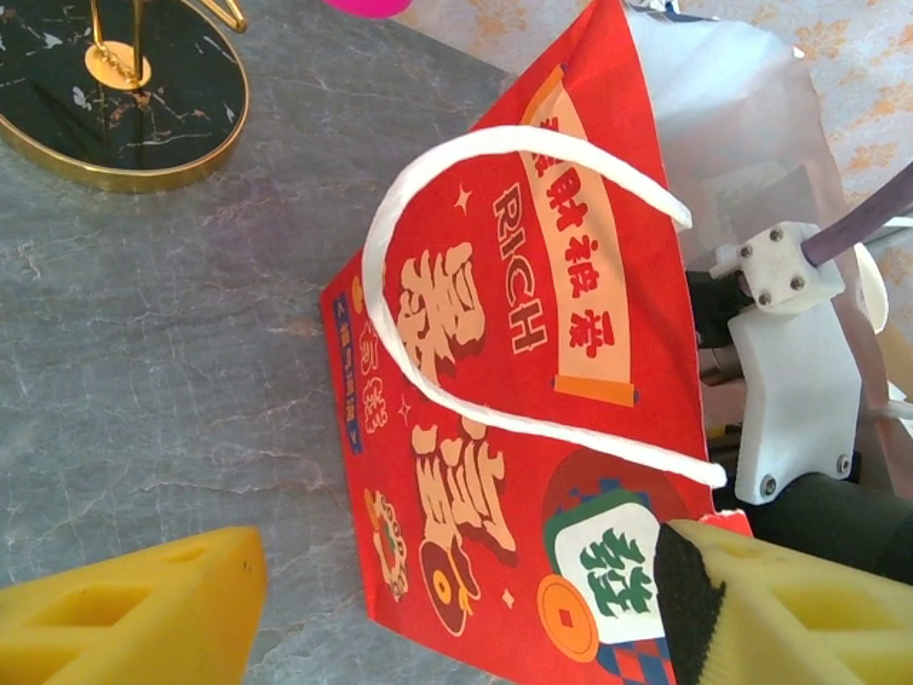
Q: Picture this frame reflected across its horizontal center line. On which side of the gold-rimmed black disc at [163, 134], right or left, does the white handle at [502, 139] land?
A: Right.
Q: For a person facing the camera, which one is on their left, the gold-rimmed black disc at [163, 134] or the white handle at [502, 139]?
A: The white handle.
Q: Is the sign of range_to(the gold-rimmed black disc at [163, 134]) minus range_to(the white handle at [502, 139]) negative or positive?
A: Positive.
